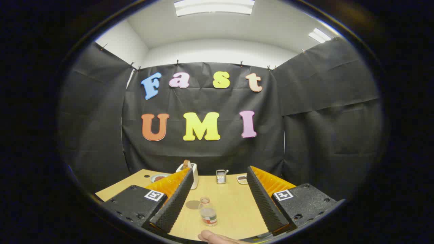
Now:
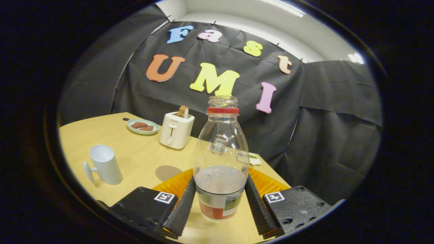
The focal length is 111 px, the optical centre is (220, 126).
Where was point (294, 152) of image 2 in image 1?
[292, 157]
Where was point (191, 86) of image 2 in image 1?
[184, 138]
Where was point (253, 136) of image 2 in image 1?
[249, 157]
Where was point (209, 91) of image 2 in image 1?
[199, 138]
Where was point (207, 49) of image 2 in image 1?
[183, 97]
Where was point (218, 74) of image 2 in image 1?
[201, 120]
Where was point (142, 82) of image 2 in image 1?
[144, 143]
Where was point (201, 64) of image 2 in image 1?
[184, 115]
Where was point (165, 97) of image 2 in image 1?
[168, 152]
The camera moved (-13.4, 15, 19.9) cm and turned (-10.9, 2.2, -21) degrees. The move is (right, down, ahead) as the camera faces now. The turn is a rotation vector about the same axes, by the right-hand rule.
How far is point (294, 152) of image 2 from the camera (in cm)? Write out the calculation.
Match in image 1: (292, 157)
Lens distortion: too large to triangulate
Depth ≈ 85.1 cm
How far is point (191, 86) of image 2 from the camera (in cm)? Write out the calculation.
Match in image 1: (184, 138)
Lens distortion: too large to triangulate
Depth ≈ 78.5 cm
